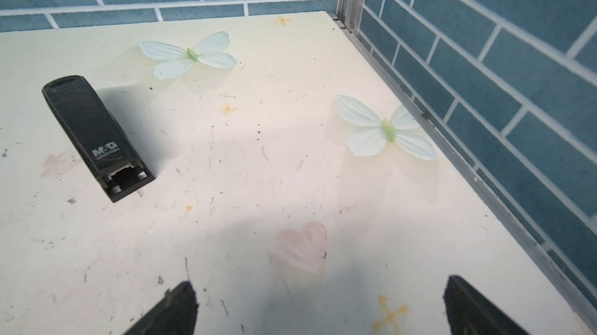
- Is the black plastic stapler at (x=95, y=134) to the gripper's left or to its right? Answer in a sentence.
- I'm going with left.
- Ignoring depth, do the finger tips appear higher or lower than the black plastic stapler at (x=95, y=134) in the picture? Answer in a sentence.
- The finger tips are lower in the picture.
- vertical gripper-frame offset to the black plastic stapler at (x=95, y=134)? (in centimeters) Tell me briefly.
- 1.5 centimeters up relative to the gripper axis.
